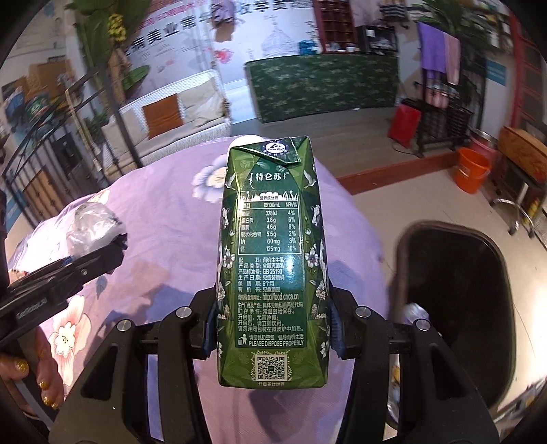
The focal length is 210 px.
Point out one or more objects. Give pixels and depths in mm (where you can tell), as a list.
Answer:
- green milk carton (272, 260): 85 mm
- dark bin (458, 307)

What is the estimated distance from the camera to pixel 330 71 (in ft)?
6.022

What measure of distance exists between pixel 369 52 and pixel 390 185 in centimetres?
193.3

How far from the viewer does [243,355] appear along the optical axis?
70 millimetres

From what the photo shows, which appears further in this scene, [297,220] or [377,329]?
[297,220]

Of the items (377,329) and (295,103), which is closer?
(377,329)

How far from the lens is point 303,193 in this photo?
95mm

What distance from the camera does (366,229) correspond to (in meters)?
0.237

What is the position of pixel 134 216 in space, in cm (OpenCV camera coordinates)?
(-29.1, -1.1, 36.7)

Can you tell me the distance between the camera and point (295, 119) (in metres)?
2.109

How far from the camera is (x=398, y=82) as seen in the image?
6.319 feet

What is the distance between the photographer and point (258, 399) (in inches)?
4.78

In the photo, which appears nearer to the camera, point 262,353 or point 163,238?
point 262,353

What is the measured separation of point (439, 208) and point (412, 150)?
51.7 centimetres

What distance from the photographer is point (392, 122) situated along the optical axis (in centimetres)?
138.9

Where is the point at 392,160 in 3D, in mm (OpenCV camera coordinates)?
(783, -408, 1214)

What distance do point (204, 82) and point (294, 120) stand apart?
101.7 centimetres

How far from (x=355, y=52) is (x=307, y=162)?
9.052 ft
